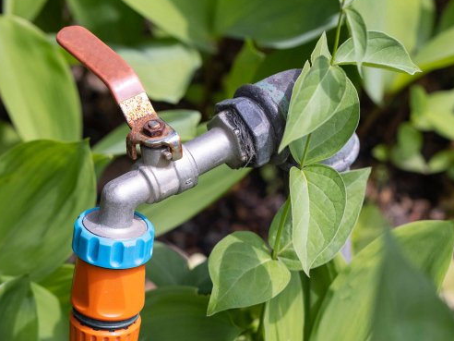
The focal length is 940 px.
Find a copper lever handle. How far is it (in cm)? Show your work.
Location: (122, 91)
Edge pixels: (71, 26), (175, 160)
Span in pixels = √((175 - 71)² + (160 - 26)²) = 170 px
Physical span ≈ 8.9 cm
Depth = focal length × physical span / span in pixels = 940 × 8.9 / 170 = 49.2 cm
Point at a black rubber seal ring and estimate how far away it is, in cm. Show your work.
Location: (104, 322)
Edge pixels: (75, 317), (134, 322)
Span in pixels = √((134 - 75)² + (322 - 317)²) = 59 px
Physical span ≈ 3.1 cm
Depth = focal length × physical span / span in pixels = 940 × 3.1 / 59 = 49.4 cm
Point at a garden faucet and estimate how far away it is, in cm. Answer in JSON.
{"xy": [157, 181], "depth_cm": 48.4}
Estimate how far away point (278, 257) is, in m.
0.541
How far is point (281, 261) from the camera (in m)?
0.538
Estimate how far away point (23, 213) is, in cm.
65.2
